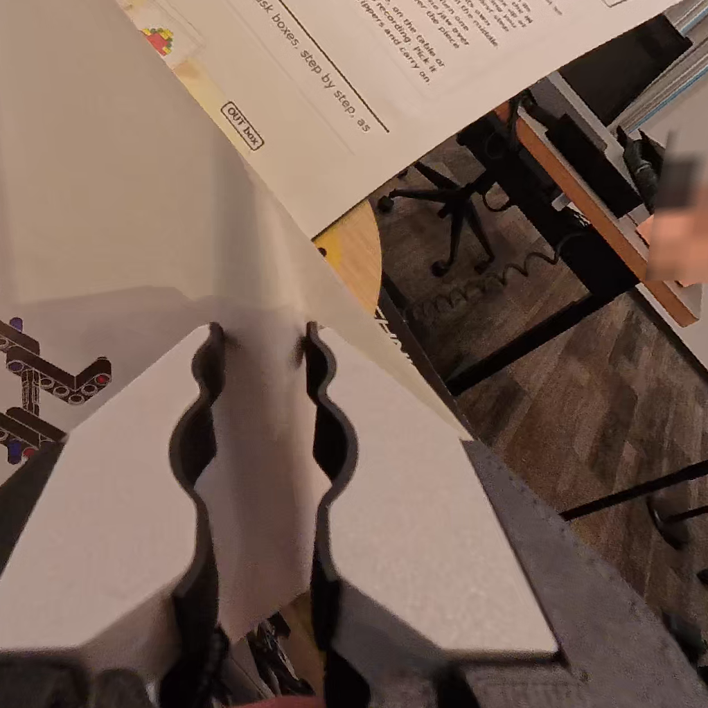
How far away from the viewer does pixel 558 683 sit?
0.063 meters

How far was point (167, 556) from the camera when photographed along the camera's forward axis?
0.226ft

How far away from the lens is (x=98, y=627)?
0.059 metres

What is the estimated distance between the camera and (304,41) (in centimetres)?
17.1

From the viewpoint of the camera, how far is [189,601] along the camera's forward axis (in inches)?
2.59

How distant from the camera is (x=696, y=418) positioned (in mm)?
3743

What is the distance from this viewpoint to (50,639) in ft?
0.186

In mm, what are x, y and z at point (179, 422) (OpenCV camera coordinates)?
(-31, 12, 93)

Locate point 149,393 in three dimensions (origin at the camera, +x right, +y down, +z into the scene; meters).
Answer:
(-0.039, 0.008, 0.100)

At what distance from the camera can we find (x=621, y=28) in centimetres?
24.1

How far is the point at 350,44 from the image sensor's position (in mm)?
176

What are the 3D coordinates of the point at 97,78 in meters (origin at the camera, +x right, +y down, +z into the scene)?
(-0.073, -0.076, 0.150)
